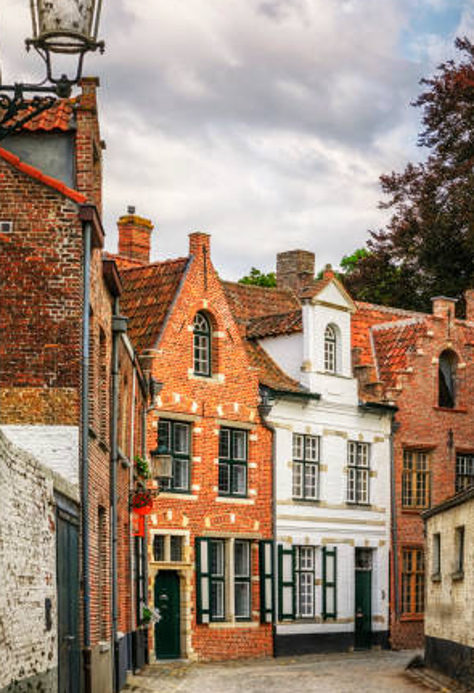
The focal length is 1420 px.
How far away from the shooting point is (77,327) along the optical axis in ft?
58.9

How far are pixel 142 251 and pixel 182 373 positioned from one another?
736cm

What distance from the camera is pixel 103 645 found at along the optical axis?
19.4 meters

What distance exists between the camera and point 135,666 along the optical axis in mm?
26290

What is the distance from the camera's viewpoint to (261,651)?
3286cm

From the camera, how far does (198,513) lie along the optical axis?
105ft

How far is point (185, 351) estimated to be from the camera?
104 feet

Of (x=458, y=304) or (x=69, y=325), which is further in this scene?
(x=458, y=304)

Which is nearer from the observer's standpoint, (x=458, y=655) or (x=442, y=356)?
(x=458, y=655)

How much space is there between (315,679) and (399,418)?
13.0 m

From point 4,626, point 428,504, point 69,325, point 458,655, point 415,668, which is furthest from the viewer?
point 428,504

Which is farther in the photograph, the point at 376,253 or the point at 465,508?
the point at 376,253

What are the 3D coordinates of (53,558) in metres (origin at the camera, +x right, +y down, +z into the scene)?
(-1.88, 2.18, 14.58)

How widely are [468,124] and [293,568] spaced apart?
15.0m

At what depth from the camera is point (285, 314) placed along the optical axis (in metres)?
36.6

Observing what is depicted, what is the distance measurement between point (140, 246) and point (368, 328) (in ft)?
22.5

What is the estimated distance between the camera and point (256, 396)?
3376cm

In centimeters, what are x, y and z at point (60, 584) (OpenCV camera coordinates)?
(-191, 257, 1535)

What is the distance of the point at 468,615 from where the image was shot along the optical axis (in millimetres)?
22462

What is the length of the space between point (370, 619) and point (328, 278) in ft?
28.7

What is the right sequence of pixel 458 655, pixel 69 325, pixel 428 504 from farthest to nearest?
pixel 428 504 → pixel 458 655 → pixel 69 325

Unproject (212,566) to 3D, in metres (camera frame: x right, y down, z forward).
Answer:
(-0.55, 5.00, 32.25)

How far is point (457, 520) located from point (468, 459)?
48.8 feet
